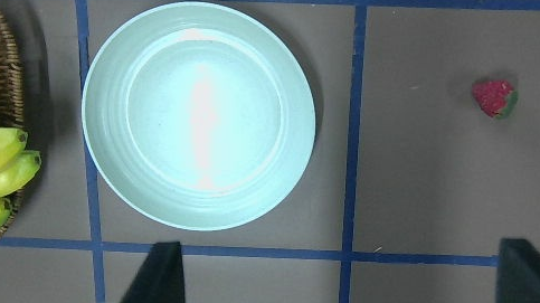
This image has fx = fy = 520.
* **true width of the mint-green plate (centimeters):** 19.7
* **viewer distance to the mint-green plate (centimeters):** 45.8
